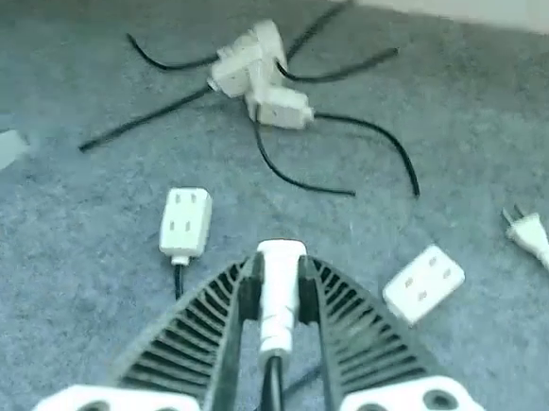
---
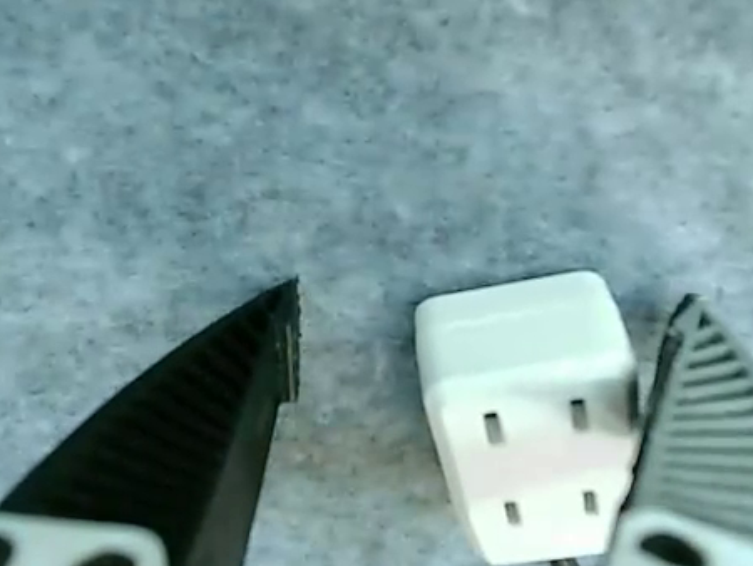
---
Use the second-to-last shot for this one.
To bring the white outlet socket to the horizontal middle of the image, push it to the right.
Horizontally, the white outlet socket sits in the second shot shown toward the right.
